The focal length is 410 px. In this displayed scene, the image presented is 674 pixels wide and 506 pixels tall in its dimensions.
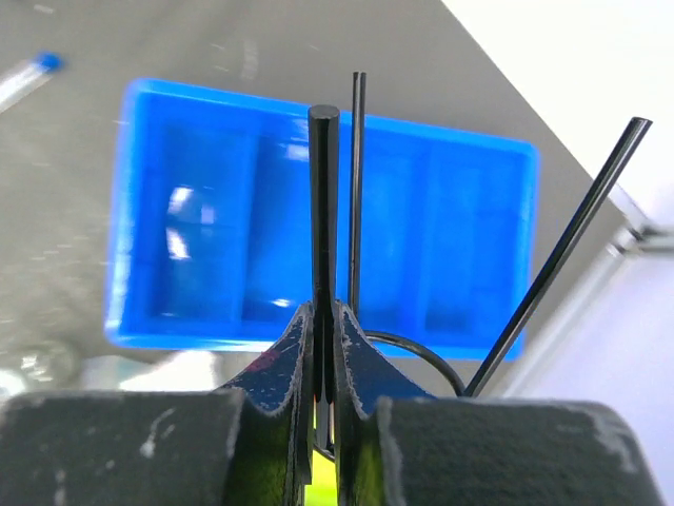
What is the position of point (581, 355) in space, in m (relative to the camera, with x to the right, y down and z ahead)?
(0.293, 0.119, 0.489)

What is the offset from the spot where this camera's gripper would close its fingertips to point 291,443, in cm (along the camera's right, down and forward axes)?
(-0.1, 0.1, -10.3)

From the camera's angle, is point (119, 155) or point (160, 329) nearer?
point (160, 329)

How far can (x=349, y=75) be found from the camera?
419 millimetres

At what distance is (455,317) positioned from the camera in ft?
1.45

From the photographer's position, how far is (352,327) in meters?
0.12

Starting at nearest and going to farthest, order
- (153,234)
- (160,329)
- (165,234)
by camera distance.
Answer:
(160,329) < (153,234) < (165,234)

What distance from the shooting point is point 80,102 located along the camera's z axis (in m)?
0.37

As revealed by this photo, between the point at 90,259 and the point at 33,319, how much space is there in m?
0.07

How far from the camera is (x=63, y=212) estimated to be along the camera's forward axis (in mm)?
366

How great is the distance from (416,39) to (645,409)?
43.8cm

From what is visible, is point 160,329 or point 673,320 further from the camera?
point 673,320

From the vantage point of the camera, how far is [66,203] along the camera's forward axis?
36.7 centimetres

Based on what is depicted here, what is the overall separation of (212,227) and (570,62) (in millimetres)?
410

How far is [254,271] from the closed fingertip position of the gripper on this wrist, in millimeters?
262

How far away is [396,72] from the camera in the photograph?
430 millimetres

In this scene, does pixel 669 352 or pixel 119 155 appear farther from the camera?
pixel 669 352

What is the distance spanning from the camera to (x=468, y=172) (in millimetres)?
441

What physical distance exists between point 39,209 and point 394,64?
0.37m

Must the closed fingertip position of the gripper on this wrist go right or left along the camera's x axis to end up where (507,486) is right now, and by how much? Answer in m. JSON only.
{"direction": "right", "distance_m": 0.016}

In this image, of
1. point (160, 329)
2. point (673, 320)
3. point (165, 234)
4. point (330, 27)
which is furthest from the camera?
point (673, 320)

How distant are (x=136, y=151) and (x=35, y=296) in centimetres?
17.8

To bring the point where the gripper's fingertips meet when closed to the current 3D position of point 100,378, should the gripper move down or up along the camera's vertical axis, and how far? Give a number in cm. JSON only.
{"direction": "down", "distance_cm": 9.3}

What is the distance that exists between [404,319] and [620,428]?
39.8 cm

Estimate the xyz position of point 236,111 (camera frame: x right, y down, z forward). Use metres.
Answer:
(-0.079, -0.115, 0.325)

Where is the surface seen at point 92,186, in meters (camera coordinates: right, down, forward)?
(-0.222, -0.064, 0.371)

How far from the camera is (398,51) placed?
430 millimetres
